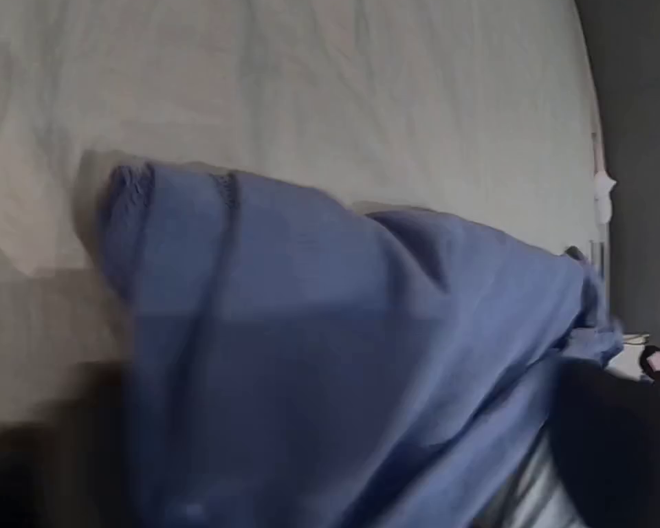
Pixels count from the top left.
The distance between the lens and the point at (x=639, y=24) is 79.1 cm.
The distance between the lens and the point at (x=579, y=72) is 66.6 cm.
From the viewpoint of this photo, the point at (x=619, y=139) is 88.7 cm away.
